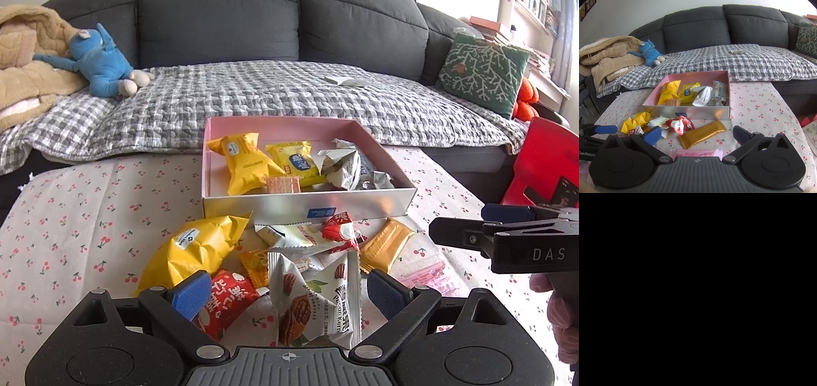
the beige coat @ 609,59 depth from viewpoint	65.8 centimeters.
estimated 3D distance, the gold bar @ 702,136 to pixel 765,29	94.6 centimeters.
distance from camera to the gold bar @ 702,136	22.9 centimeters.
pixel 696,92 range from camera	30.8 centimeters.
